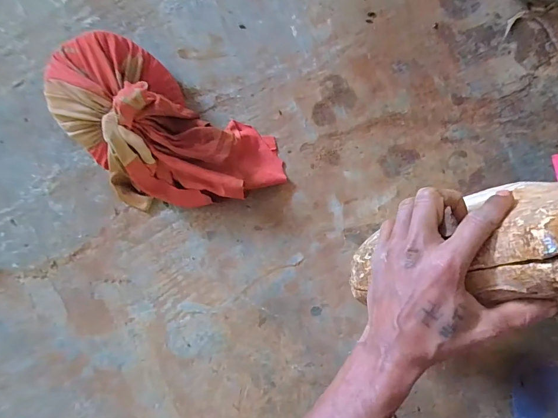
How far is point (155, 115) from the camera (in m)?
0.410
